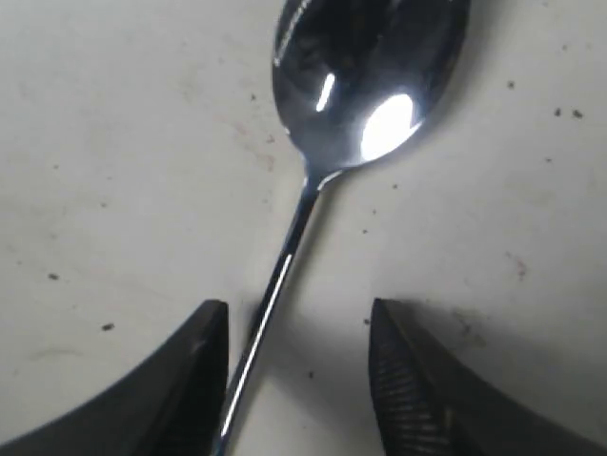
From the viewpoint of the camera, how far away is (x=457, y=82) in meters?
0.11

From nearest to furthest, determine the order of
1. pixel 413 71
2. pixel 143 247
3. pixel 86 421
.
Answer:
pixel 86 421
pixel 413 71
pixel 143 247

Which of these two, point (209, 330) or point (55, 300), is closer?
point (209, 330)

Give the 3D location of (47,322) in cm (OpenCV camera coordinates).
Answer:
(-7.8, 2.9, 14.6)

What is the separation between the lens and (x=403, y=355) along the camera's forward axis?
90 millimetres

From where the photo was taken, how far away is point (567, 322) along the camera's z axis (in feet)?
0.40

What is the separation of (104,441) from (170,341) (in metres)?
0.03

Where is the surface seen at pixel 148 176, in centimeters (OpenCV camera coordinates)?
(-4.2, -1.4, 12.8)

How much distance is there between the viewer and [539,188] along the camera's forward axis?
0.11m

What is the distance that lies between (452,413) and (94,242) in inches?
4.20

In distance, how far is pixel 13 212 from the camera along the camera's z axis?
13.6 cm

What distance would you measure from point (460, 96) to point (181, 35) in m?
0.07

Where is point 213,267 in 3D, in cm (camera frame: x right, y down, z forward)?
(-2.5, 1.1, 13.3)

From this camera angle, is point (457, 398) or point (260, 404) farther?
point (260, 404)

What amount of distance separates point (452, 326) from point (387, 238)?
29 millimetres

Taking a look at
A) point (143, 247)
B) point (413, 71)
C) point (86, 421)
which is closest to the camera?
point (86, 421)

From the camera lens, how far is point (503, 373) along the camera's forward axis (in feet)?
0.42

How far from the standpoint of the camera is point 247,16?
0.11 m

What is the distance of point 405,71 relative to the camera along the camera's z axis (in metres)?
0.10

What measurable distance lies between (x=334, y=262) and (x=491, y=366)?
50 mm

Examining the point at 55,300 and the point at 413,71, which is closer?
the point at 413,71

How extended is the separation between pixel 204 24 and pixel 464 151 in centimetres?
7.1

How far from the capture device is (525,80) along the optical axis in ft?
0.35
